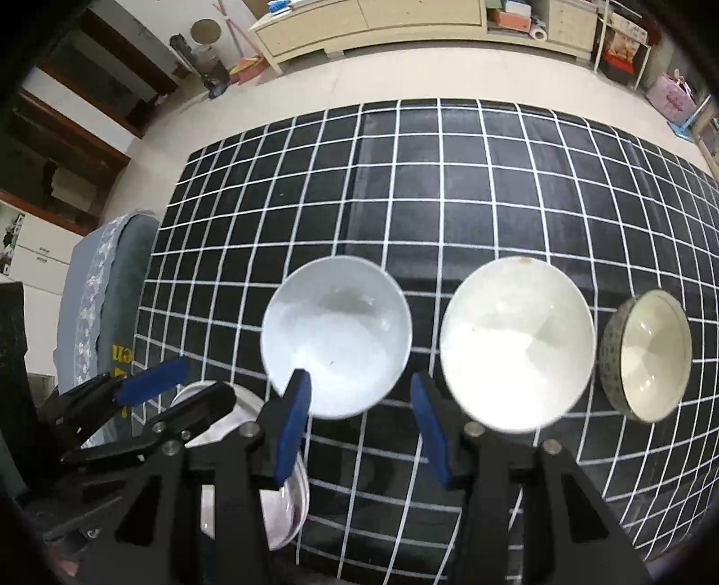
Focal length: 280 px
**Between the point at (371, 158) and the point at (148, 160), what's the distance? (in centimeters)**
around 228.6 cm

**distance the white bowl at (337, 346) and the cream bowl at (516, 351)
(in centimeters)**
around 14.5 cm

**Okay, how far behind the white bowl at (337, 346) does the point at (148, 160) sit? (in centimeters)**
around 122.9 cm

**How far away does the cream bowl at (516, 351) sit from the point where this was shot? (in centimeters)**
around 18.7 cm

**Which is at a greater distance from the camera, the point at (510, 348) or the point at (456, 389)?**
the point at (510, 348)

